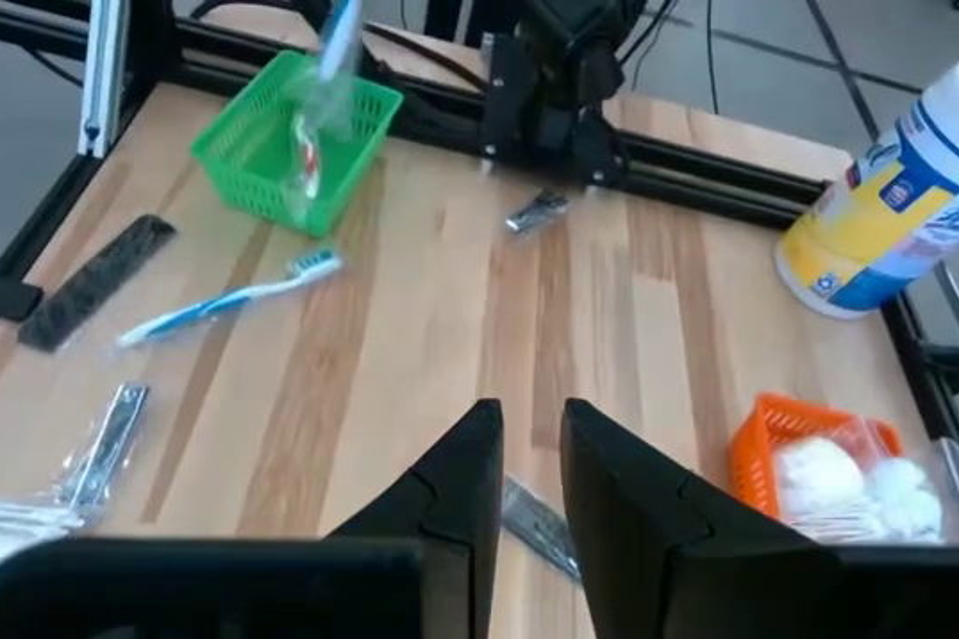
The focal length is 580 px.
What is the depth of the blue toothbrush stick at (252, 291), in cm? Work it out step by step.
True span ≈ 15.9 cm
Endpoints: (123, 347), (338, 255)
Apparent span = √((338 − 123)² + (347 − 255)²) = 234 px
Distance from the camera = focal length × true span / apparent span = 580 × 15.9 / 234 = 39.4 cm
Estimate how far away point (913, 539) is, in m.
0.37
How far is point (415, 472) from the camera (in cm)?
7.4
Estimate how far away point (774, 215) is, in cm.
60.3
